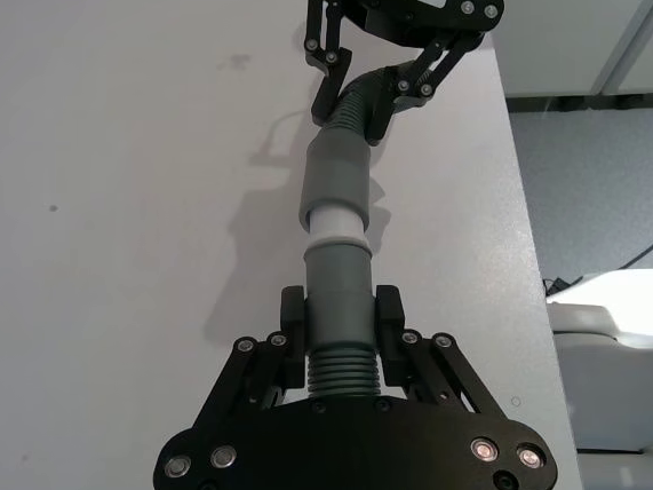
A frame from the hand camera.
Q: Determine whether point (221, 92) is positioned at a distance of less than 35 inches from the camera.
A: yep
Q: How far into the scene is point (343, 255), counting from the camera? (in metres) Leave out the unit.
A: 0.170
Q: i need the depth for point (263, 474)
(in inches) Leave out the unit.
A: 4.0
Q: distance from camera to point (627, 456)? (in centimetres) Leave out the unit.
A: 63.2
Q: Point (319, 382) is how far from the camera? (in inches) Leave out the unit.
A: 5.9
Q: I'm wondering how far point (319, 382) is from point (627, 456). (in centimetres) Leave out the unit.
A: 69.5
